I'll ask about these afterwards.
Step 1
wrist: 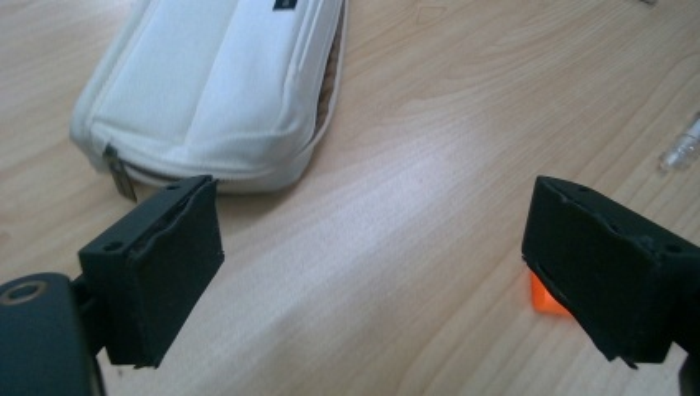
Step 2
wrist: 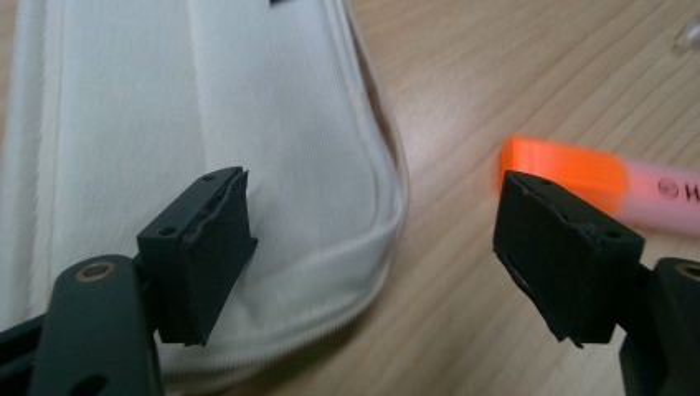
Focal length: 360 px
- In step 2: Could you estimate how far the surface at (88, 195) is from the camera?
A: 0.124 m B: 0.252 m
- A
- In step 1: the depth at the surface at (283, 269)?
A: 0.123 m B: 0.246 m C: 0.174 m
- C
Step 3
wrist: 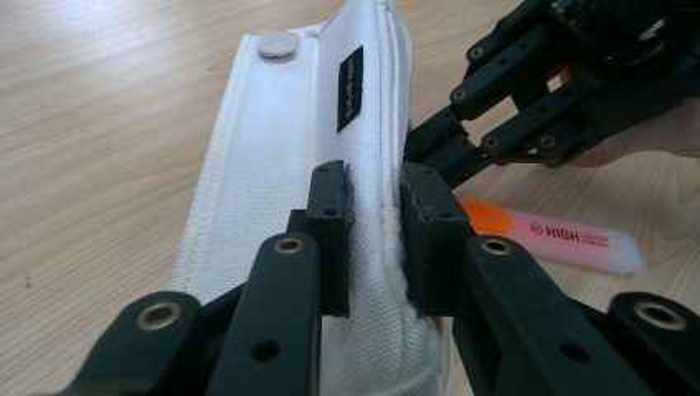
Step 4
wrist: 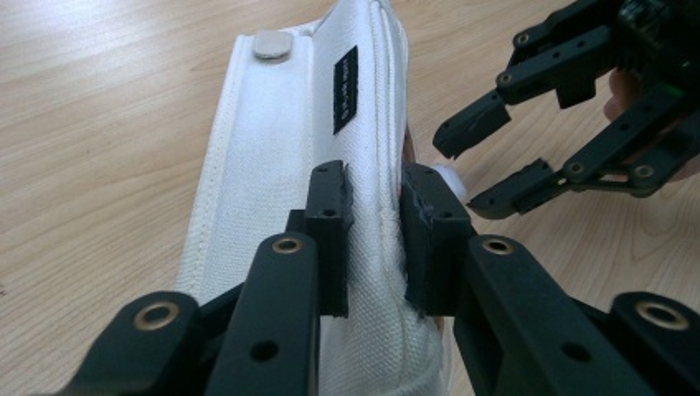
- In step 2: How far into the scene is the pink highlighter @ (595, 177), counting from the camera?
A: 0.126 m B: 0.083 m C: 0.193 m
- A
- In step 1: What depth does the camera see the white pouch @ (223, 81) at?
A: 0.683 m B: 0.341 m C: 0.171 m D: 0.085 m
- C
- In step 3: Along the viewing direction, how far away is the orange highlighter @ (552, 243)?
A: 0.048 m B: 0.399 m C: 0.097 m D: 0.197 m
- D
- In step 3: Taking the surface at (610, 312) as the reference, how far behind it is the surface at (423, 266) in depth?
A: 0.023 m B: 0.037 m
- A
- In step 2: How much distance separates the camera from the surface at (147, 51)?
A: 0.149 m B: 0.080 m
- A
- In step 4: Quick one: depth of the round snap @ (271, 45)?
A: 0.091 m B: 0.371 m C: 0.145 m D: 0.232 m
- D
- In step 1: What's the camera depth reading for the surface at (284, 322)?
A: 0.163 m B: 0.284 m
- A
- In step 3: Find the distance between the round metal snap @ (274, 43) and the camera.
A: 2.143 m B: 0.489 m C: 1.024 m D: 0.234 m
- D
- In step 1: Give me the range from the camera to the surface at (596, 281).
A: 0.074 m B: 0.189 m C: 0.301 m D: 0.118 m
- A
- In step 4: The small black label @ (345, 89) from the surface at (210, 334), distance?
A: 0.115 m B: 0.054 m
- A
